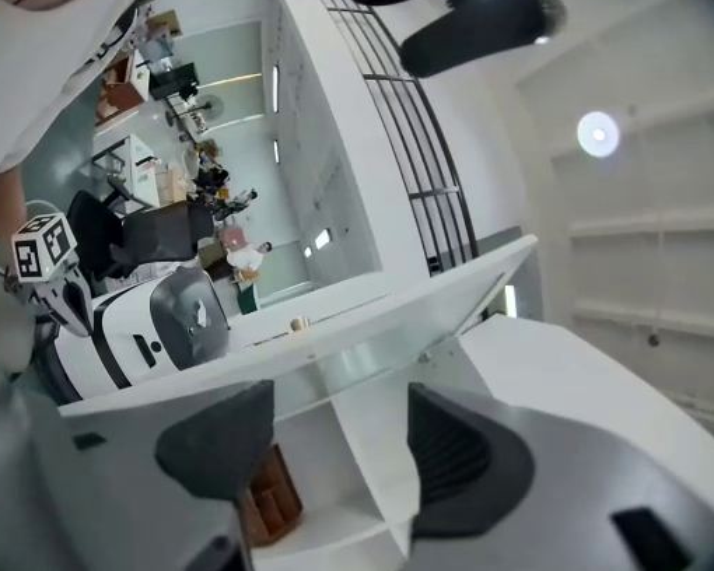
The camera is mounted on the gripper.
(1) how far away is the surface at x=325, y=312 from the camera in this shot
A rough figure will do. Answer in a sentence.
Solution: In camera coordinates, the surface at x=325, y=312 has a depth of 6 feet.
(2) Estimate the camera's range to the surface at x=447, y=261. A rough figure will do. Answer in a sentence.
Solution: Along the camera's viewing axis, the surface at x=447, y=261 is 8 feet out.
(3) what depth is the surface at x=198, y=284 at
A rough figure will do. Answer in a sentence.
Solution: The estimated depth of the surface at x=198, y=284 from the camera is 3 feet.
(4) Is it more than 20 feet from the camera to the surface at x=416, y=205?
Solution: no
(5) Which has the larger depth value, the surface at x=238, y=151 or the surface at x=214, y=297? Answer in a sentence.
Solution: Of the pair the surface at x=238, y=151 and the surface at x=214, y=297, the one farther out is the surface at x=238, y=151.
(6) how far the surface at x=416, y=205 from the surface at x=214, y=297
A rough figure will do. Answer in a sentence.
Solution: The distance from the surface at x=416, y=205 to the surface at x=214, y=297 is 7 feet.
